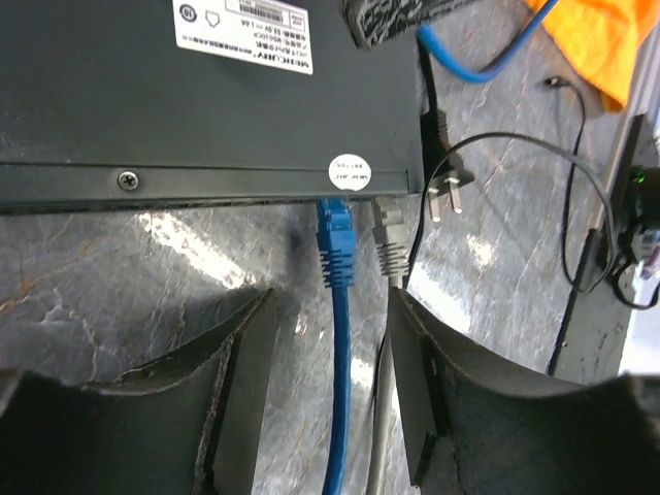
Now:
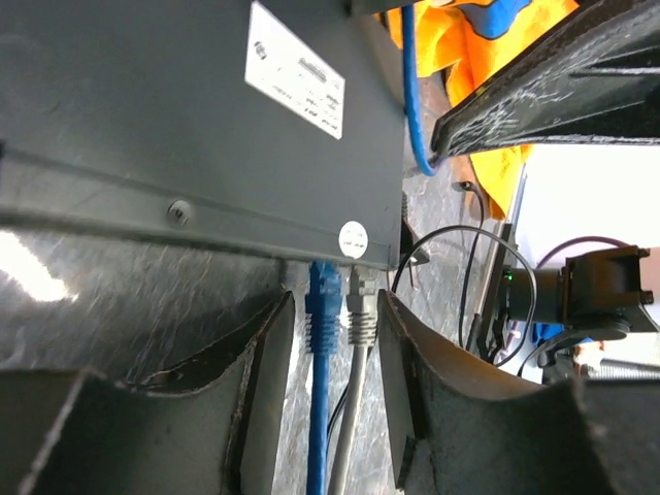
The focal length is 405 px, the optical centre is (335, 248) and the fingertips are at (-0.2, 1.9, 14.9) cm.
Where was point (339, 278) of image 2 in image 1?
[349, 213]
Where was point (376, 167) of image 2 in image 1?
[373, 93]
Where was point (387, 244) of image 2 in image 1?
[402, 170]
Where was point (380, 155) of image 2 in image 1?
[376, 79]
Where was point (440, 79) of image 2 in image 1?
out of view
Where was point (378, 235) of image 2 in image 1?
[387, 162]
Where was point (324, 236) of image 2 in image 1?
[308, 175]
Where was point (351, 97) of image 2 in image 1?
[319, 28]
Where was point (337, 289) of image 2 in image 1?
[348, 223]
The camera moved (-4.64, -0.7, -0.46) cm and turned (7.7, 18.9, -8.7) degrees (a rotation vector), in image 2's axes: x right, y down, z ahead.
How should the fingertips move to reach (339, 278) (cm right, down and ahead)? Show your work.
In image 1: (349, 213)
Lens distortion: small
Corrected for the turn = (349, 213) rotated by (-7.7, -18.9, 8.7) degrees = (213, 260)
Shift in x = 213 - 339 = -126 px
Pixels from centre = 213 - 335 = -122 px
Depth = (focal length · move right - pixels from centre · move ahead) / shift = (405 · (-4.64) - (-122) · (-0.46)) / (-126) = (-1879.2 - 56.12) / (-126) = -1935.32 / (-126) = 15.4 cm
Right of the camera = (x - centre x) · depth / focal length = (339 - 335) · 15.4 / 405 = 0.2 cm
Down from the camera = (y - centre y) · depth / focal length = (278 - 248) · 15.4 / 405 = 1.1 cm
Offset = (right, down, depth) - fingertips = (0.2, 1.1, 15.4) - (-0.2, 1.9, 14.9) = (0.4, -0.8, 0.5) cm
Between the fingers? maybe
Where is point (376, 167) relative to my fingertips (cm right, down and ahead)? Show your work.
In image 1: (373, 93)
Lens distortion: small
Corrected for the turn = (373, 93) rotated by (-7.7, -18.9, 8.7) degrees = (258, 148)
Shift in x = 258 - 376 = -118 px
Pixels from centre = 258 - 335 = -77 px
Depth = (focal length · move right - pixels from centre · move ahead) / shift = (405 · (-4.64) - (-77) · (-0.46)) / (-118) = (-1879.2 - 35.42) / (-118) = -1914.62 / (-118) = 16.2 cm
Right of the camera = (x - centre x) · depth / focal length = (376 - 335) · 16.2 / 405 = 1.6 cm
Down from the camera = (y - centre y) · depth / focal length = (167 - 248) · 16.2 / 405 = -3.2 cm
Offset = (right, down, depth) - fingertips = (1.6, -3.2, 16.2) - (-0.2, 1.9, 14.9) = (1.8, -5.1, 1.3) cm
Between the fingers? no
